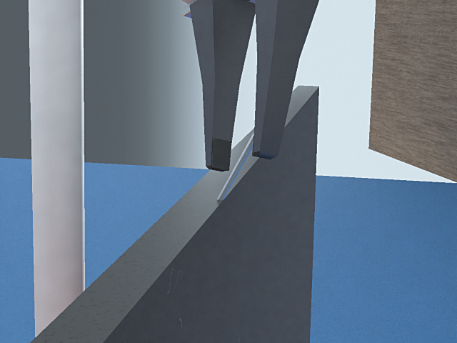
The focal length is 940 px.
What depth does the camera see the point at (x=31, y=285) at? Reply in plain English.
The point at (x=31, y=285) appears at a camera distance of 332.9 cm.

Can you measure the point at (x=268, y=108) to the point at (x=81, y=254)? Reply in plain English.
The point at (x=268, y=108) and the point at (x=81, y=254) sit about 38.9 cm from each other.

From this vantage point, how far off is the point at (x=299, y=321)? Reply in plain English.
The point at (x=299, y=321) sits 83.2 cm from the camera.

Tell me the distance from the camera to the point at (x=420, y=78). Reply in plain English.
Looking through the camera, the point at (x=420, y=78) is about 542.5 cm away.

